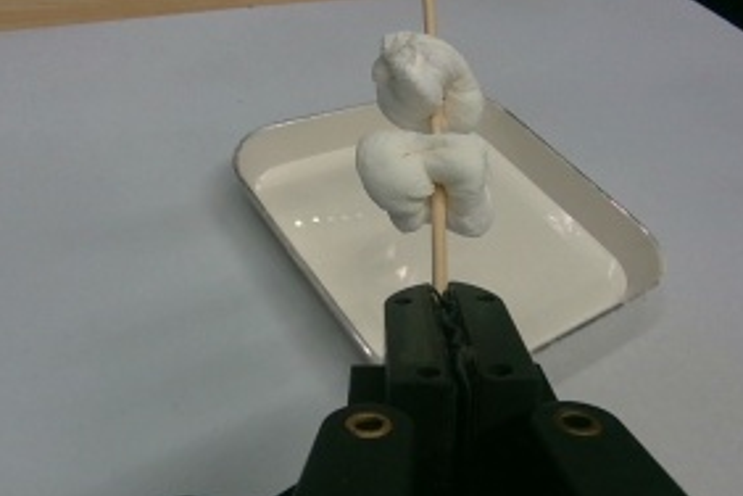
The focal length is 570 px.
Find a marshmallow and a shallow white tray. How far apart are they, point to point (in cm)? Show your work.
Marshmallow: at (425, 80), depth ≈ 9.5 cm
Shallow white tray: at (565, 257), depth ≈ 25.9 cm
Difference in the image plane ≈ 7.6 cm
Depth difference = 25.9 − 9.5 = 16.4 cm
Straight-line distance = √(difference in the image plane² + depth difference²) = √(7.6² + 16.4²) = 18.1 cm
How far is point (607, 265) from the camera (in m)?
0.261
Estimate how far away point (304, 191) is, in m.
0.257
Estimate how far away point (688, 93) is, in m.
0.394
